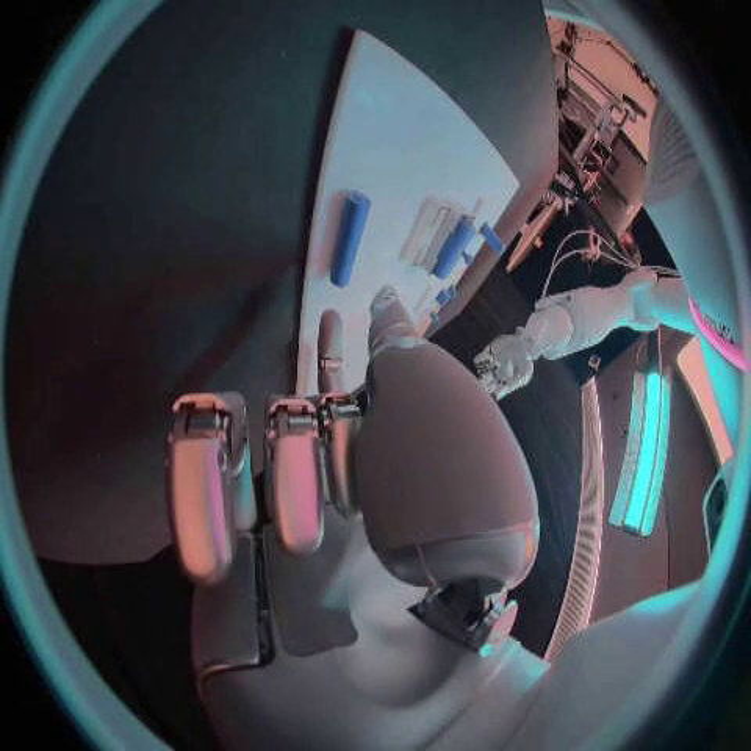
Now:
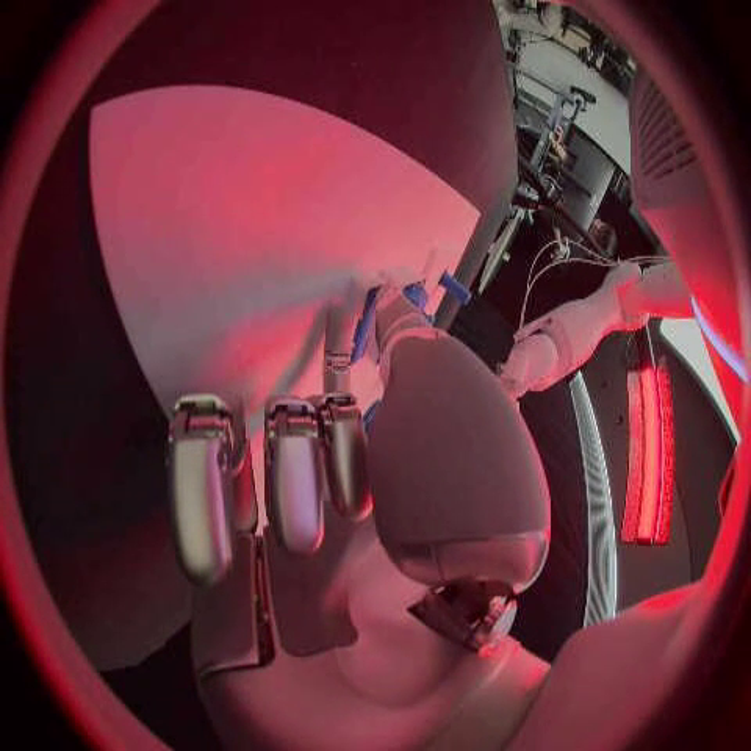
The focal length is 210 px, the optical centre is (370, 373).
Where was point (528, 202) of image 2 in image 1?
[565, 191]
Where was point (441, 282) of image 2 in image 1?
[482, 231]
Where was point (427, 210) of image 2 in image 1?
[482, 163]
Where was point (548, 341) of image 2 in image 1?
[566, 316]
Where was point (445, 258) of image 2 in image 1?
[486, 210]
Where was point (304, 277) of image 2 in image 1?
[408, 174]
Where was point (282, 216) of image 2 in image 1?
[411, 130]
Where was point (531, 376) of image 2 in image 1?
[546, 342]
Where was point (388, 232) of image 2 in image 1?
[456, 168]
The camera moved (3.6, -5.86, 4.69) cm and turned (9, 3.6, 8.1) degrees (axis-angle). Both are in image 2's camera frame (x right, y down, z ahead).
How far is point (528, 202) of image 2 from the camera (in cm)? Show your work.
Same point in image 1: (565, 191)
Lens distortion: too large to triangulate
Depth: about 48.5 cm
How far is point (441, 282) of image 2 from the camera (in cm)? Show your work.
Same point in image 1: (482, 231)
Lens distortion: too large to triangulate
Depth: about 24.8 cm
